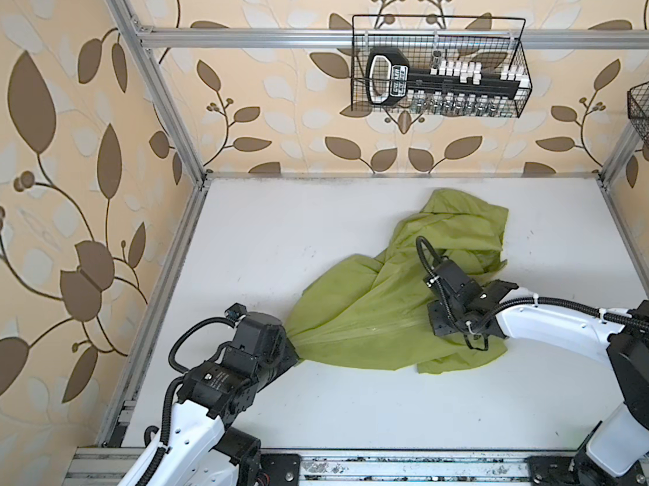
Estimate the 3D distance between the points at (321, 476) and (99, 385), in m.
0.474
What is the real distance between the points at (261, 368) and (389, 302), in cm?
32.1
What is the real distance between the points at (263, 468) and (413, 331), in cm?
37.2
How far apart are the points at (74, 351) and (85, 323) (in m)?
0.053
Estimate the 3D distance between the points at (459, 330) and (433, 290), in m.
0.081
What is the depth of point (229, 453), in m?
0.648
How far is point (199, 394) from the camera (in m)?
0.556
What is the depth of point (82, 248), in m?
0.789
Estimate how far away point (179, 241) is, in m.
1.148
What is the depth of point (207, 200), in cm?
118.7
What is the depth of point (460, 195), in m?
1.123
